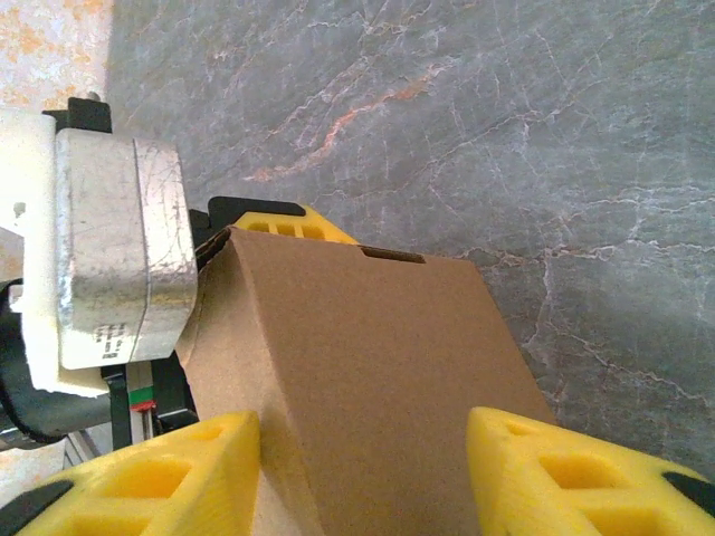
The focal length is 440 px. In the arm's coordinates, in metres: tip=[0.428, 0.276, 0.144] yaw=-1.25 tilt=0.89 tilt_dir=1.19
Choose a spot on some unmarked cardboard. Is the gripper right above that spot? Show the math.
Unmarked cardboard: pixel (361, 351)
Going straight down, the gripper lands at: (431, 406)
Offset right in the image ≈ -0.013 m
Offset up in the image ≈ 0.014 m
Image right, in the arm's axes = (cos(yaw), sin(yaw)) = (cos(-1.25), sin(-1.25)) = (0.315, -0.949)
Image up, in the arm's axes = (-sin(yaw), cos(yaw)) = (0.949, 0.315)
Move = offset right × image right + offset up × image up = -0.013 × (0.315, -0.949) + 0.014 × (0.949, 0.315) = (0.009, 0.017) m
Target = tip + move = (0.428, 0.276) + (0.009, 0.017) = (0.437, 0.293) m
Length of the move = √(0.009² + 0.017²) = 0.019 m
Lined up (within 0.02 m)? 0.019 < 0.02, so yes
